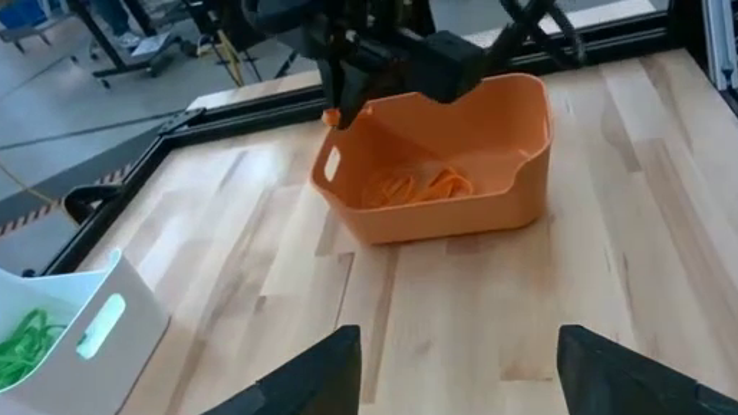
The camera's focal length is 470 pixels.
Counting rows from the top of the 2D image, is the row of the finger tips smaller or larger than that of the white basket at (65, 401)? smaller
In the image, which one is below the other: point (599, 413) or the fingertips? point (599, 413)
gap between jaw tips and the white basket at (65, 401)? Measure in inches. 14.2
